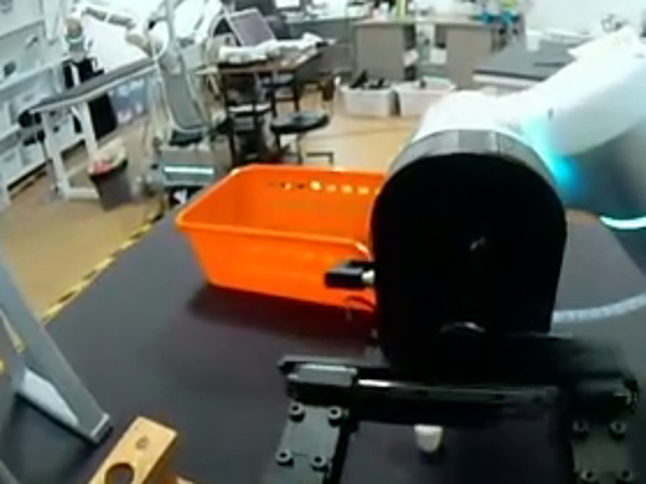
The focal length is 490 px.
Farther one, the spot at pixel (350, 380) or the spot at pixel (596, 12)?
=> The spot at pixel (596, 12).
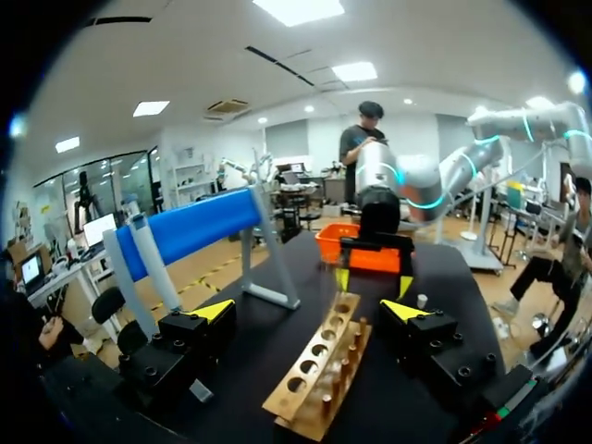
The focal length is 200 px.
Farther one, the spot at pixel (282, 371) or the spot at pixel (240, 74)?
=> The spot at pixel (240, 74).
